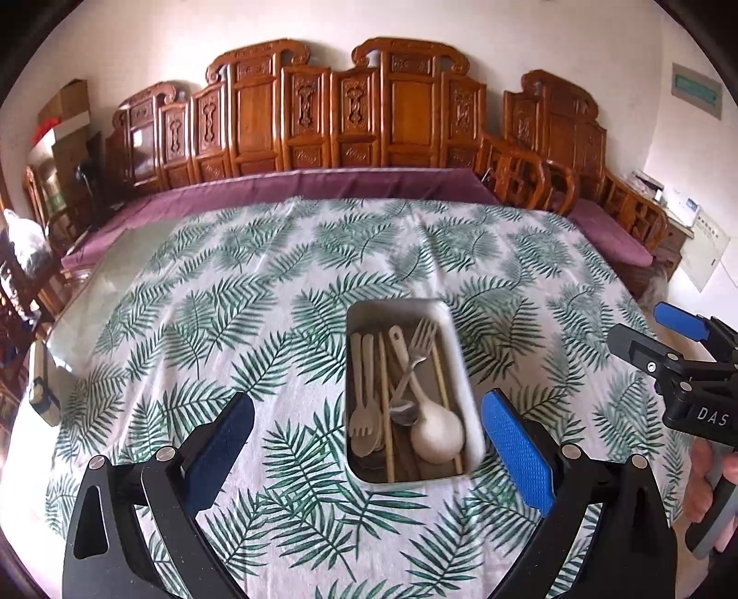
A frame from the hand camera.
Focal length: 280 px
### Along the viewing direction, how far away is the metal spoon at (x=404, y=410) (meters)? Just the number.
0.262

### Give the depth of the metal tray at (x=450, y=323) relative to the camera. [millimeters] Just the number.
316

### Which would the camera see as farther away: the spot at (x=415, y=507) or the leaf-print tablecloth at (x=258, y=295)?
leaf-print tablecloth at (x=258, y=295)

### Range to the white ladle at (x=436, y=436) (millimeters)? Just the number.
249

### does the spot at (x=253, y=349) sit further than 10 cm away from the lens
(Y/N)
Y.

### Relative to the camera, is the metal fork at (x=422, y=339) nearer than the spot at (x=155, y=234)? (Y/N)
Y.

